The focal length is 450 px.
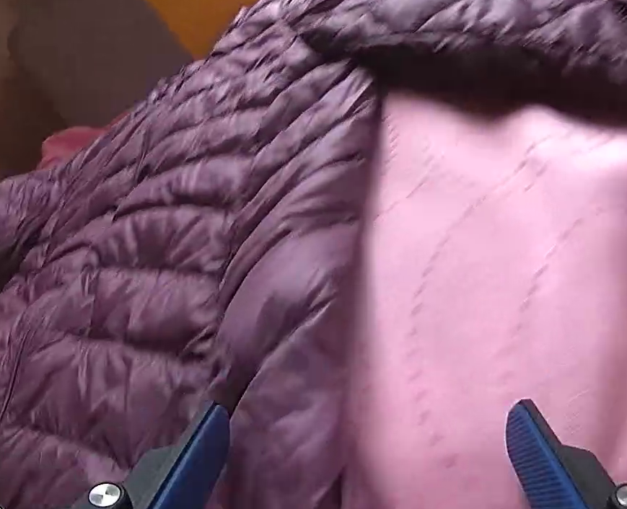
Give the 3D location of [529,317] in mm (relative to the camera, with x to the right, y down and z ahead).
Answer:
(80, 23, 151)

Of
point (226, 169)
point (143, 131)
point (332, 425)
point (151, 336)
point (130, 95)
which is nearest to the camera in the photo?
point (332, 425)

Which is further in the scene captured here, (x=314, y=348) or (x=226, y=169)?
(x=226, y=169)

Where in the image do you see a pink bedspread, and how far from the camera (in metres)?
[617, 352], 0.122 metres

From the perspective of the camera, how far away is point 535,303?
15.3 centimetres

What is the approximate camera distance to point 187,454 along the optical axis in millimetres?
90

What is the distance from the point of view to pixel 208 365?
7.80 inches

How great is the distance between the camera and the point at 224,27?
96.3 centimetres

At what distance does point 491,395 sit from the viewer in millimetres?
136

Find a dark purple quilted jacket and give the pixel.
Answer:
(112,281)

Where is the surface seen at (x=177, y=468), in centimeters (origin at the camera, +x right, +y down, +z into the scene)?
(-3.0, 4.5, 8.4)

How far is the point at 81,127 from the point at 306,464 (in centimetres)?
118.3

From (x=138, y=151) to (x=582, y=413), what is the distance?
39.3 centimetres

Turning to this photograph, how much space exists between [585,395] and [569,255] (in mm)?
59

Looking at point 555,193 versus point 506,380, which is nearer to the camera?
point 506,380

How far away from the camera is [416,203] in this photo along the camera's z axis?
210mm

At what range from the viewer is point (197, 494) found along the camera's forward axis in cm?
9.0

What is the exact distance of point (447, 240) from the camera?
0.189 metres

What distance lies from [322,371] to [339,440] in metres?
0.025
